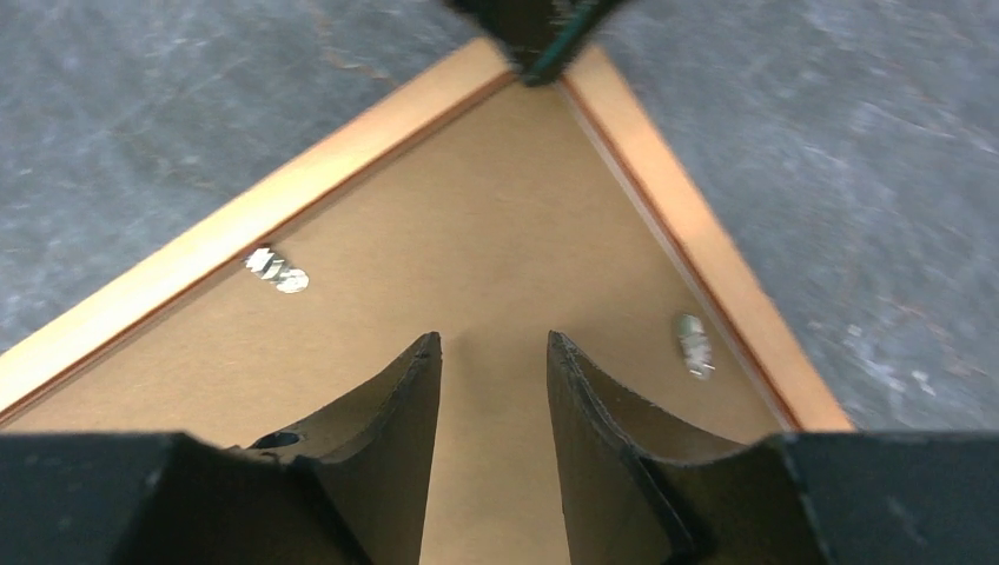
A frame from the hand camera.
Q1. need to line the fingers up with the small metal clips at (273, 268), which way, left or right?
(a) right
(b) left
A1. (b) left

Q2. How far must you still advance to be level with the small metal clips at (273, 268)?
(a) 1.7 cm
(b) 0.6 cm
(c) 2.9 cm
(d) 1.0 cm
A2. (c) 2.9 cm

